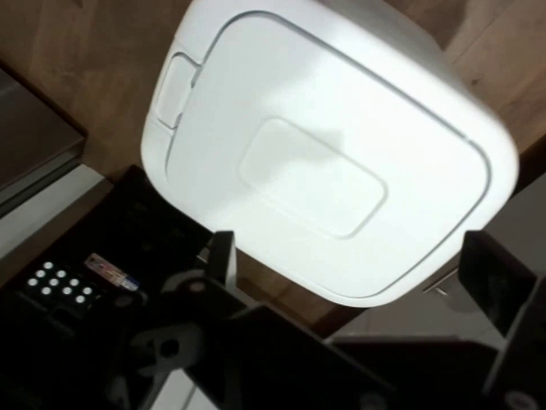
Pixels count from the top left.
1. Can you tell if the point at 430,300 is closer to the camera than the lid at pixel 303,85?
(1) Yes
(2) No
(2)
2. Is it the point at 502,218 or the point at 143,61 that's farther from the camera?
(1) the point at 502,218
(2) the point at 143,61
(2)
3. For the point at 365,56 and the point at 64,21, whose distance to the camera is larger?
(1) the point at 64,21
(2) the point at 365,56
(1)
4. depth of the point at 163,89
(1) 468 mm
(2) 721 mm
(1)
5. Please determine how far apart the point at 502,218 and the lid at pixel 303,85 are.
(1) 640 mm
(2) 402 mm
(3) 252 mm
(1)
